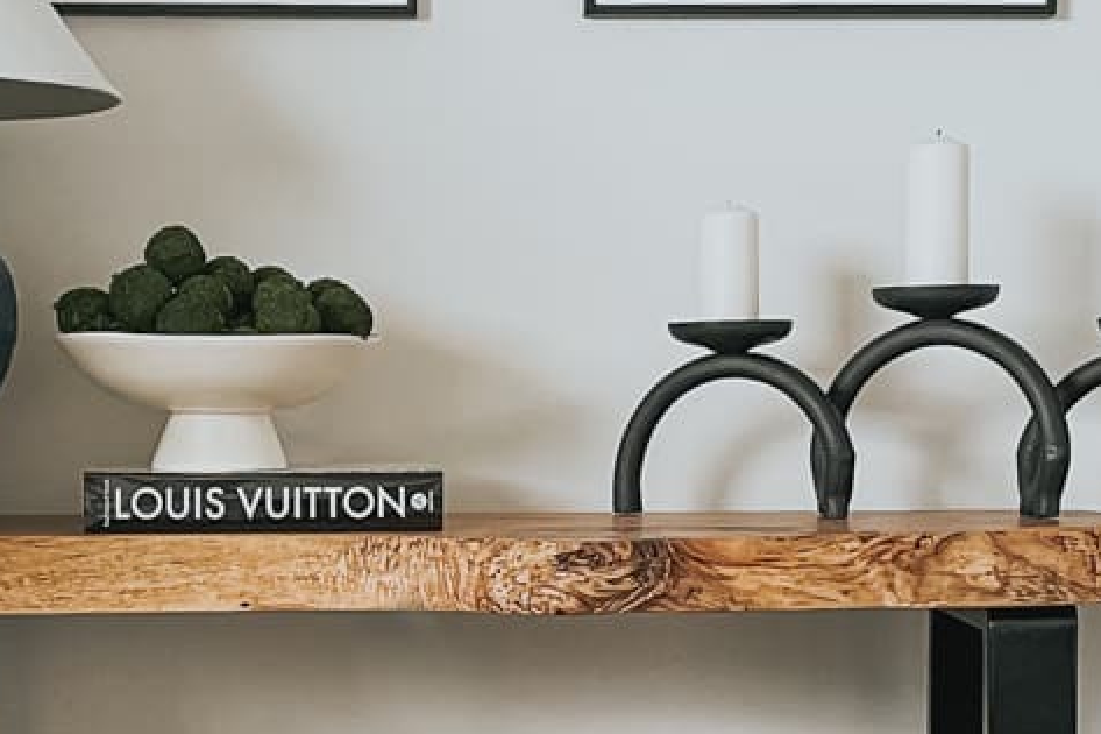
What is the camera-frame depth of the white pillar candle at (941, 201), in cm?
211.3
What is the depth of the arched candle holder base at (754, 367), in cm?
214.3
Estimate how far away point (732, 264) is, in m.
2.14
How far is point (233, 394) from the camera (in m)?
2.05
